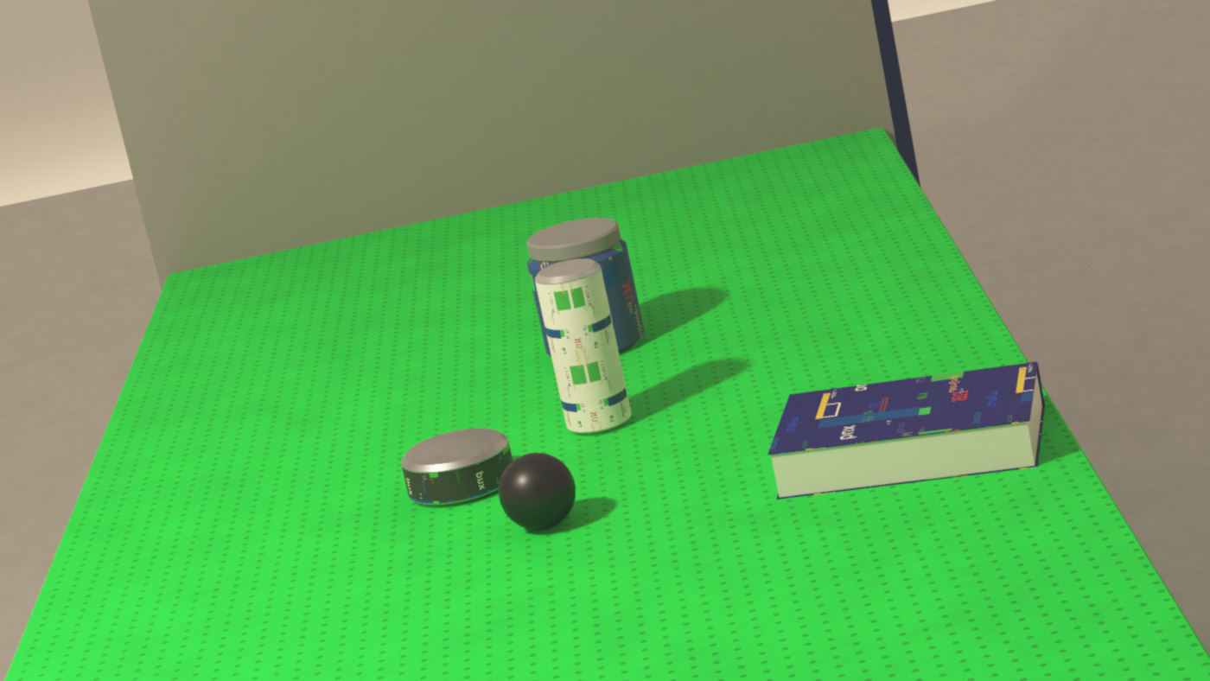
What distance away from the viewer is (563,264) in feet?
7.677

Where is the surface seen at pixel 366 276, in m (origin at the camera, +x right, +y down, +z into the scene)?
(-0.242, -0.064, 2.976)

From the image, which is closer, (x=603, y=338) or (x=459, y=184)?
(x=603, y=338)

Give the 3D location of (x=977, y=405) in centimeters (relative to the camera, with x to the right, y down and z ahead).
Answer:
(26.8, 4.7, 211.7)

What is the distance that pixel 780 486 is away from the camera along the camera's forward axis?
2117 millimetres

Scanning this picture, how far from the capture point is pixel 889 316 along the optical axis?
2.487 metres

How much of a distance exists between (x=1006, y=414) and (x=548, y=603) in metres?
0.355

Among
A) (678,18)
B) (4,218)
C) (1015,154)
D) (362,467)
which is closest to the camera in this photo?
(362,467)

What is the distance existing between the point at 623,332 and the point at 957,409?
0.482 metres

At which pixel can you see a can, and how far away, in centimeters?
(583, 346), 231.8 centimeters

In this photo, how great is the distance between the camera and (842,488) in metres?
2.109

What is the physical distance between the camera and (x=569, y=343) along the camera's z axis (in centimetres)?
231.8

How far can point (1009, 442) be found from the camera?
2.075m

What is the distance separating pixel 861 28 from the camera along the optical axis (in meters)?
3.113

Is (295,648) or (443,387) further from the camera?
(443,387)

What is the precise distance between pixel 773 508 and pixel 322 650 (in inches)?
13.31

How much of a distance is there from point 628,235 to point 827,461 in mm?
850

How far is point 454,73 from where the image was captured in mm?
3110
